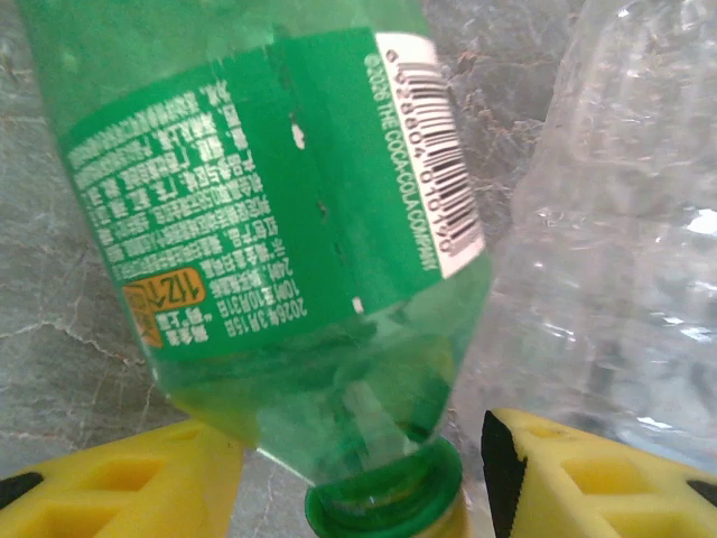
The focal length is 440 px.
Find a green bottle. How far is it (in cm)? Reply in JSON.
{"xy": [269, 189], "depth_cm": 5.6}
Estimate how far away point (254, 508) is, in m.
0.11
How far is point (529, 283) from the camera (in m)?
0.14
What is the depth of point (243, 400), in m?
0.06
